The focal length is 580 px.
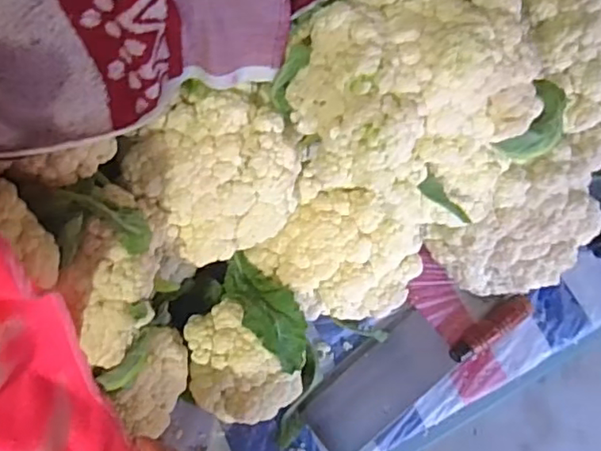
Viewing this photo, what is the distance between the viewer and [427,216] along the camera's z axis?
622 millimetres

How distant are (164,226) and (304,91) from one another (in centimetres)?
18.4

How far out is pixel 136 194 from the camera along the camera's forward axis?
1.797 feet

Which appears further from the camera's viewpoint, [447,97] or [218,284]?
[218,284]

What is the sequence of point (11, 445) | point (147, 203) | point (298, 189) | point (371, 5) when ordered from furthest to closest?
point (298, 189) → point (147, 203) → point (371, 5) → point (11, 445)

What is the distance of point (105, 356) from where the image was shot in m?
0.51

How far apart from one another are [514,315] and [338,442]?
0.25 m

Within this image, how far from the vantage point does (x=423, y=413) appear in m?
0.72

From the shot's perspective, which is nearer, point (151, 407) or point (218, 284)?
point (151, 407)

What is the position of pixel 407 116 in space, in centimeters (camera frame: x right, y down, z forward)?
(8.2, -8.9, 47.8)

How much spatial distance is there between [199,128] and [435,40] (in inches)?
8.69

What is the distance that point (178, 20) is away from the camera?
0.42 metres

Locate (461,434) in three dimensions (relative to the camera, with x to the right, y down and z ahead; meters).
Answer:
(0.275, 0.365, 1.132)

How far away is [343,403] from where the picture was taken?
70.9 cm

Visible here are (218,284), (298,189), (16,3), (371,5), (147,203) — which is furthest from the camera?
(218,284)

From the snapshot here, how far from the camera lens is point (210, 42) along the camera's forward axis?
46.9 centimetres

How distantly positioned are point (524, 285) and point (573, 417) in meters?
0.61

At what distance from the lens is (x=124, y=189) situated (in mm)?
547

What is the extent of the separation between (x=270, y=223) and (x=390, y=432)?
0.29 metres

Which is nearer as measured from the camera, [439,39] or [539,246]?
[439,39]

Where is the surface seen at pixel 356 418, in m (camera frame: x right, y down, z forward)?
(0.057, 0.216, 0.706)

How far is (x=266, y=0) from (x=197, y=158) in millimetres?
161

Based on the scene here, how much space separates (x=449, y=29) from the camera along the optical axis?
0.48 metres
